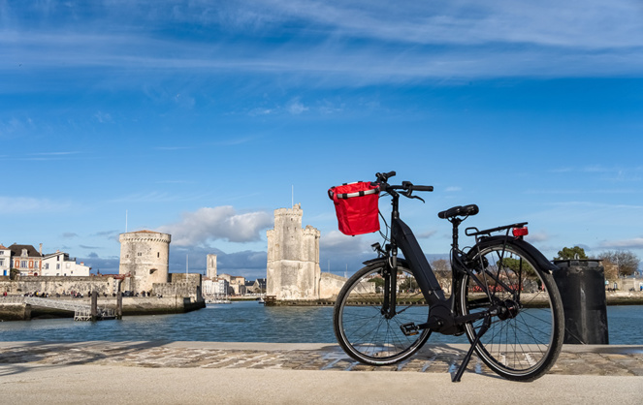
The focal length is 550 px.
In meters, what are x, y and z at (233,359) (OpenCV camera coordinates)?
(-0.92, 1.63, 5.72)

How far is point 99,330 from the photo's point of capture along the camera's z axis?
37125 millimetres

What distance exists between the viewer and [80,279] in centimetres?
6869

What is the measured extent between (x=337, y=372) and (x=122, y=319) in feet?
171

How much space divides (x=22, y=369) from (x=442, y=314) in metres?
4.00

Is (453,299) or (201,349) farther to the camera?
(201,349)

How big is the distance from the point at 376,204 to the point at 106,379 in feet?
8.81

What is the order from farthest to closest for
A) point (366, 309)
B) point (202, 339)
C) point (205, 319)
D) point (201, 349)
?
1. point (205, 319)
2. point (202, 339)
3. point (201, 349)
4. point (366, 309)

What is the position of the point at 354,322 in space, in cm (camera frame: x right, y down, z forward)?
(32, 116, 536)

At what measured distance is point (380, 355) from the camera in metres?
5.05

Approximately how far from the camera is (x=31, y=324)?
45625mm

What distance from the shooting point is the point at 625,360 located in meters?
5.19

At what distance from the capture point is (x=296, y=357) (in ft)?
19.0

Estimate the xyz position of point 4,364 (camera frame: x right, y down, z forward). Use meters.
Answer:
(-3.26, 1.67, 5.66)

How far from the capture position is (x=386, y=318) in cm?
490

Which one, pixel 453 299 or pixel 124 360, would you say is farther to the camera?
pixel 124 360

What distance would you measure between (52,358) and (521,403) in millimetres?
4979

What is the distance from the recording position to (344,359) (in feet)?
17.9

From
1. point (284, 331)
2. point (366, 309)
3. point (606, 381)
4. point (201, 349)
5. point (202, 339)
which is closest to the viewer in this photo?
point (606, 381)

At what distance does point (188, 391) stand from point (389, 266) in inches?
77.4

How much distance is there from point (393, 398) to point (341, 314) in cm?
142

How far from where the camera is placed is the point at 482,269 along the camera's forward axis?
14.1ft

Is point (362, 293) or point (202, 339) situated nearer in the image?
point (362, 293)
